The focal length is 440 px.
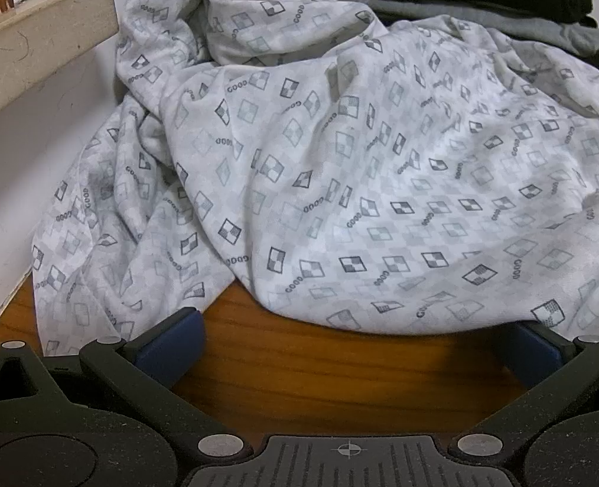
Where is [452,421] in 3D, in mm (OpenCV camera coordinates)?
(45, 55, 121)

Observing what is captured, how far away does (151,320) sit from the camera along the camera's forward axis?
0.137m

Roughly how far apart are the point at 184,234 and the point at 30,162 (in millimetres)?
72

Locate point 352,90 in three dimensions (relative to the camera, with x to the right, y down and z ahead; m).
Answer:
(0.019, -0.057, 0.159)

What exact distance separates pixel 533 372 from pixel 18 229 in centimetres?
18.3

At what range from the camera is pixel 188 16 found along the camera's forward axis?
0.641 ft

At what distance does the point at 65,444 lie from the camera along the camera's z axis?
0.057 metres

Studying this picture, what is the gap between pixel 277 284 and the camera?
15.6cm

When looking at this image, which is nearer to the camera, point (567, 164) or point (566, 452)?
point (566, 452)

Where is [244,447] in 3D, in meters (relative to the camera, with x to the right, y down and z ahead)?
(-0.009, 0.032, 0.065)

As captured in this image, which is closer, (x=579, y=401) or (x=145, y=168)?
(x=579, y=401)

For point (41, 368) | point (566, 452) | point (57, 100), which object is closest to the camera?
point (566, 452)

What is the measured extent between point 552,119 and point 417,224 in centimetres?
11.6

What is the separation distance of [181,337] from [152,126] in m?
0.094

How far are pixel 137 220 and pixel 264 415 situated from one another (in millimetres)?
86

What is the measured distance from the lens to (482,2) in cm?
30.3

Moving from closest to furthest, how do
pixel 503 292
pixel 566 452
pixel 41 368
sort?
1. pixel 566 452
2. pixel 41 368
3. pixel 503 292

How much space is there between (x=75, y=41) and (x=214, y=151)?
0.221 ft

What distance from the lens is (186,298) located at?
0.501ft

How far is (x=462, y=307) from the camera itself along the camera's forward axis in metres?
0.124

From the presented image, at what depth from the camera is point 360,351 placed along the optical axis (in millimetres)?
142

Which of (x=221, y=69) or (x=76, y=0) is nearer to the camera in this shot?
(x=76, y=0)

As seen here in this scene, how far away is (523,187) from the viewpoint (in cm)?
18.5
